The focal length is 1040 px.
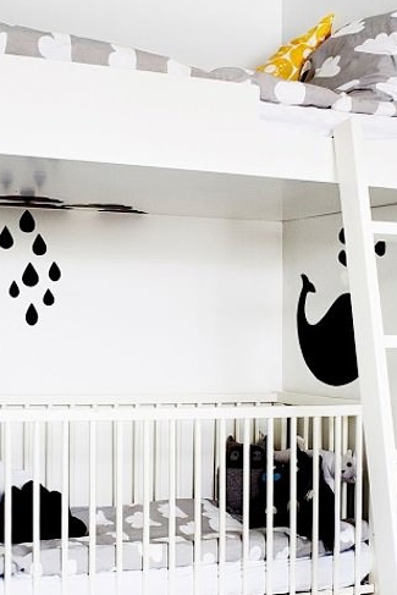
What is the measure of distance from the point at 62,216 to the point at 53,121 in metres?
1.14

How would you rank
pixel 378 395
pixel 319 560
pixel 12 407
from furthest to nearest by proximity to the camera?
pixel 12 407, pixel 319 560, pixel 378 395

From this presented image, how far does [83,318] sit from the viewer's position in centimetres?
347

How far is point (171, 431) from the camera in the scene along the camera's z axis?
8.66 feet

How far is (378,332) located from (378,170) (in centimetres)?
46

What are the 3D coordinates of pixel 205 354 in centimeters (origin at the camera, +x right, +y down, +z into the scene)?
(3, 20, 363)

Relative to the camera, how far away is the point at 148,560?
268 centimetres

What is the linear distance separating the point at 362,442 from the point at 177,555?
669mm

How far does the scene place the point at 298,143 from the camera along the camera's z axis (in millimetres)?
2582

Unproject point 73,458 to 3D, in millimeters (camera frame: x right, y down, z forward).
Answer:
(-410, 531, 3440)

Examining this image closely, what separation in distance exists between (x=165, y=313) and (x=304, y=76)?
3.12ft

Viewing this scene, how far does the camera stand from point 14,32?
2357 mm

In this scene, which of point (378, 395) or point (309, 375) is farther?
point (309, 375)

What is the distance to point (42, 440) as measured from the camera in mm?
3441

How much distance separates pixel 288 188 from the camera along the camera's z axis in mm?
2804

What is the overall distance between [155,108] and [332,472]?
3.89 feet

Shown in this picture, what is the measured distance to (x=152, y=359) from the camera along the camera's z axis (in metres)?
3.55

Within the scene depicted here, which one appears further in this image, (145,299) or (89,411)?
(145,299)

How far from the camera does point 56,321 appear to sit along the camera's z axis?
344 centimetres

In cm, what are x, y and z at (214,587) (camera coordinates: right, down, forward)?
(4, 77, 275)

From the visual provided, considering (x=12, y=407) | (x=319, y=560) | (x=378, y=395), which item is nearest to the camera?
(x=378, y=395)

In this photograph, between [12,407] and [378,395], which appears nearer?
[378,395]

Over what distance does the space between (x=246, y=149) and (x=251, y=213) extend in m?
0.94
